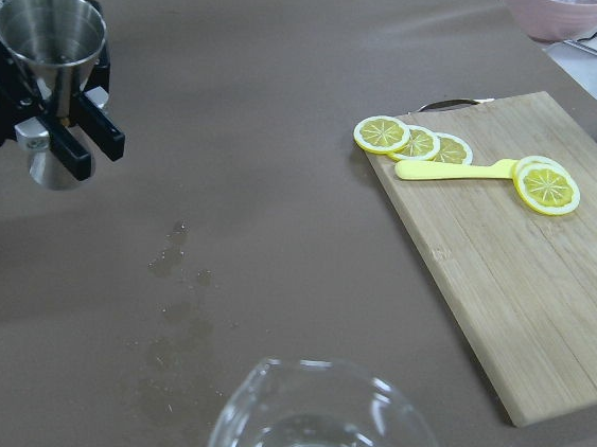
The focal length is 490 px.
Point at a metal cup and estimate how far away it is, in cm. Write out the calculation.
Pixel: (50, 30)
Edge pixels: (21, 68), (101, 16)
Span in the image = √((101 − 21)² + (68 − 16)²) = 95 px
Real span ≈ 4.6 cm
Depth = focal length × real span / span in the image = 490 × 4.6 / 95 = 23.7 cm
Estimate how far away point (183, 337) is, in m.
0.396
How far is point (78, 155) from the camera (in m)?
0.259
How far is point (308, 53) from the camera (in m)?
0.659
